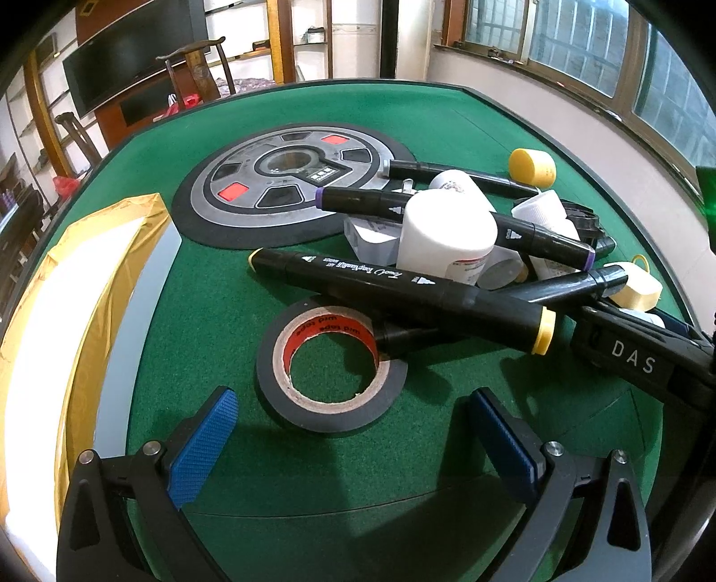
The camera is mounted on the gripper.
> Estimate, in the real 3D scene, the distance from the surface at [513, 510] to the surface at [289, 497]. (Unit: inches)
3.9 inches.
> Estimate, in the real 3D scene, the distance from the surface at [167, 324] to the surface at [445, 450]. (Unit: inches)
6.4 inches.
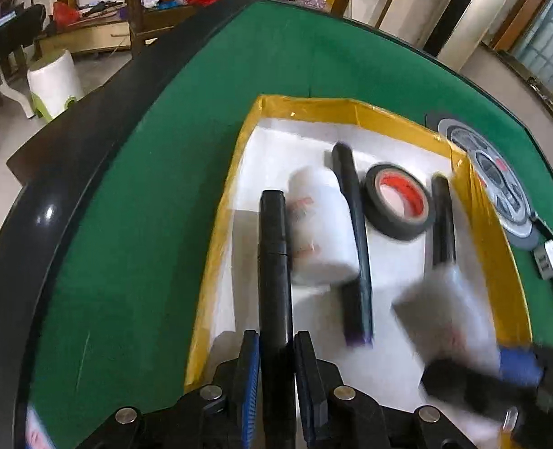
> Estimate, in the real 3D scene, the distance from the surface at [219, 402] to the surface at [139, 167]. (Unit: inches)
6.0 inches.
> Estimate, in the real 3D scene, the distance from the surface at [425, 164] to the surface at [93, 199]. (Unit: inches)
9.7 inches.
